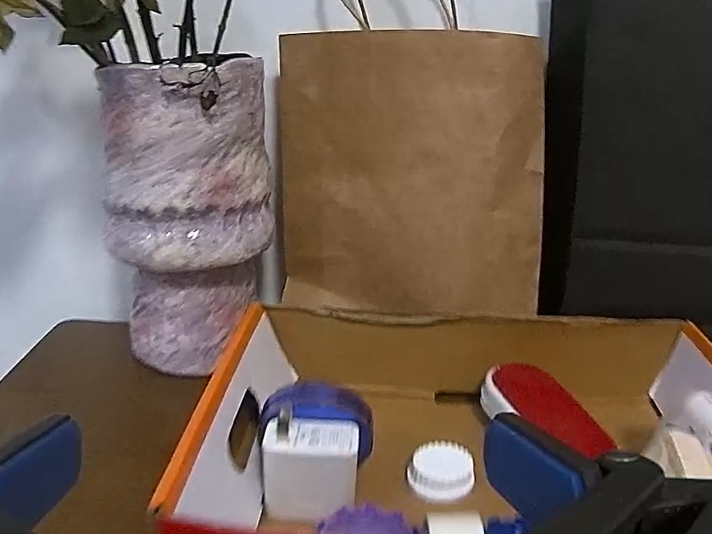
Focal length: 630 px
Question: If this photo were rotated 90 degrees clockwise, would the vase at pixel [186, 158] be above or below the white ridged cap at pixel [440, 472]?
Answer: above

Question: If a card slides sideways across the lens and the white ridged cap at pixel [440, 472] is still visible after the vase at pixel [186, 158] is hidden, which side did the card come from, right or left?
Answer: left

